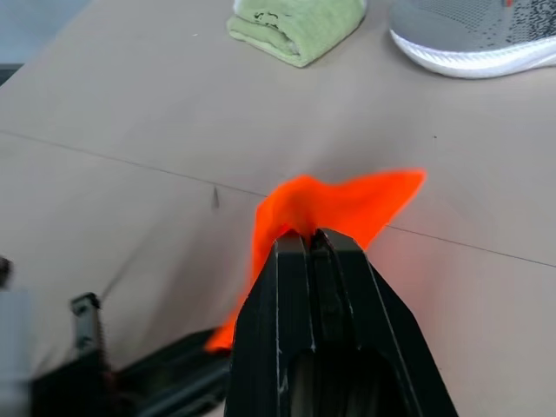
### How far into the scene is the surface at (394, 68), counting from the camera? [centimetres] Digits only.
37.0

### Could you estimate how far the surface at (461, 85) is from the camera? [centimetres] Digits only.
33.6

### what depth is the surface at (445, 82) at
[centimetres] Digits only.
34.2

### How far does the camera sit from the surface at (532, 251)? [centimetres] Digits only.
23.9

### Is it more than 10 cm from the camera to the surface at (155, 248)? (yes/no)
yes

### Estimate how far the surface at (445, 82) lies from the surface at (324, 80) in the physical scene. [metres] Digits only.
0.125

